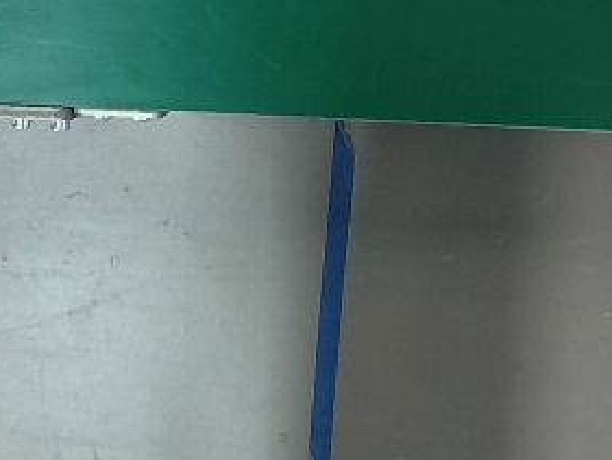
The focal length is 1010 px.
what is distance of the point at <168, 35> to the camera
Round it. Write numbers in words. thirty-seven centimetres
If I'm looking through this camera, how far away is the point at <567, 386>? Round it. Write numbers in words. forty-eight centimetres
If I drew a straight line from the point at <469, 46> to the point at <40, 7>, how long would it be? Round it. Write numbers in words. sixteen centimetres
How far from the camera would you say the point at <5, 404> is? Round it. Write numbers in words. forty-seven centimetres
